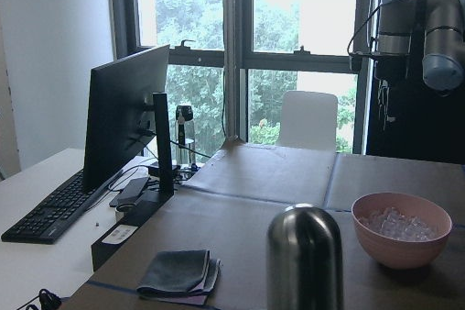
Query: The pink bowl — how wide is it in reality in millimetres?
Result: 184 mm
